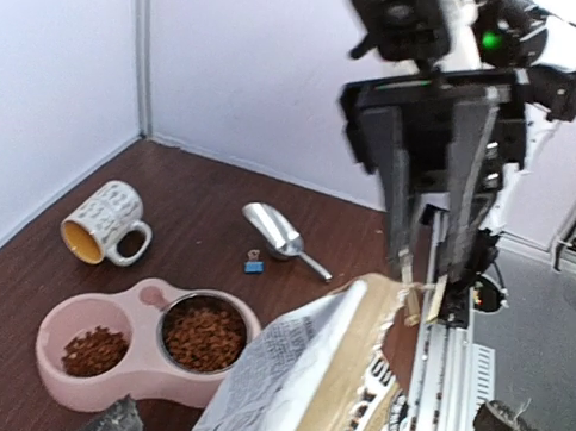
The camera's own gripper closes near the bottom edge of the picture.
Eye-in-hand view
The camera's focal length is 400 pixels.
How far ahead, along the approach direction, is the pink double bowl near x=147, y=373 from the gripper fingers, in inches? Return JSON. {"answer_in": 9.6}
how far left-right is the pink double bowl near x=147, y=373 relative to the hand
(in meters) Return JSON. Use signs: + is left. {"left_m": 0.186}
